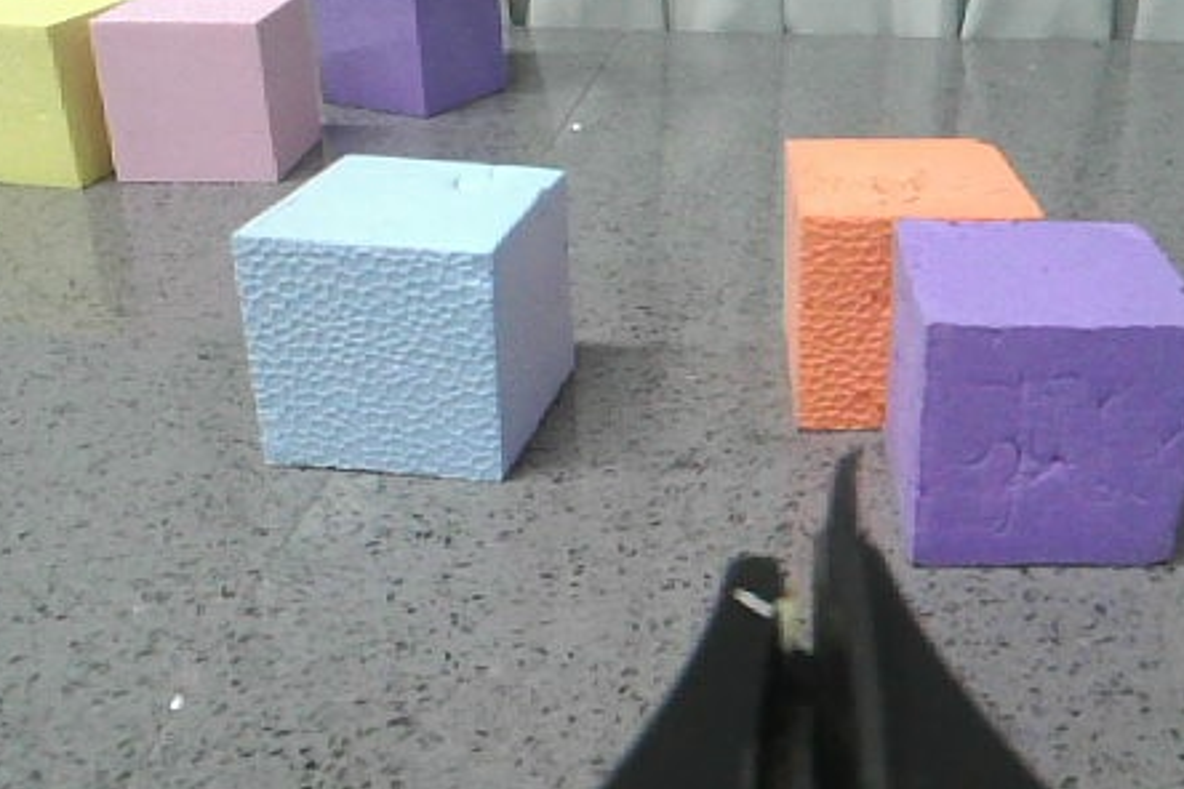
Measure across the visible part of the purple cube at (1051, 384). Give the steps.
Real size ~ 7.9 cm
Edges: (1051, 222), (1051, 563)
Size in pixels = 563 - 222 = 341 px
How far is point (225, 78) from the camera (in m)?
0.489
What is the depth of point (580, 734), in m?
0.237
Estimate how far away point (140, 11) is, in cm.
49.5
